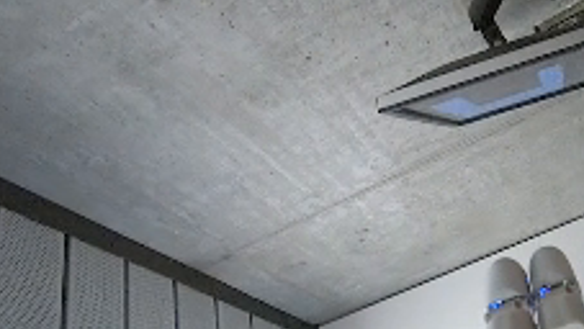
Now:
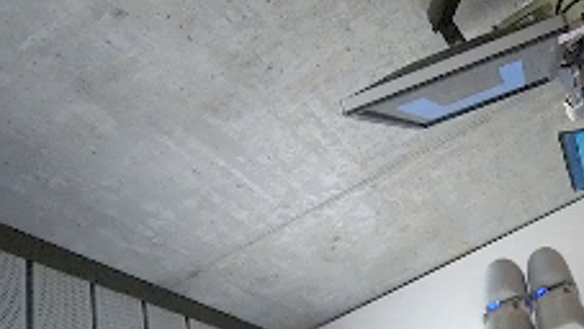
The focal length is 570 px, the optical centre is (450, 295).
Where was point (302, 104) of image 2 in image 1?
[338, 95]
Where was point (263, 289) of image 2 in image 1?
[291, 275]
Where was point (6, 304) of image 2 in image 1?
[44, 276]
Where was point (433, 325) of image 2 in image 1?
[460, 319]
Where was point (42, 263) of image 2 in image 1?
[80, 238]
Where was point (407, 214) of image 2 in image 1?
[437, 210]
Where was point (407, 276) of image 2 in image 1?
[434, 271]
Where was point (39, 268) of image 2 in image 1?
[77, 243]
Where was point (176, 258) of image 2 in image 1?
[208, 241]
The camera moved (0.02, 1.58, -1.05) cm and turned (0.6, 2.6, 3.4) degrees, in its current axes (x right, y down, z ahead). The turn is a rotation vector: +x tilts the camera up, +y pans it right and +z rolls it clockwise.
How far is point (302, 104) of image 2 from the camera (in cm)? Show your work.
Match in image 1: (338, 95)
Lens distortion: small, but non-square pixels can throw off triangulation
Depth ≈ 159.1 cm
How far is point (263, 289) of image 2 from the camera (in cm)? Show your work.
Match in image 1: (291, 275)
Lens distortion: small
Corrected for the turn = (291, 275) rotated by (-0.6, -2.6, -3.4) degrees = (262, 291)
Shift in y = 291 - 289 = 2 px, too small to triangulate
Depth ≈ 236.4 cm
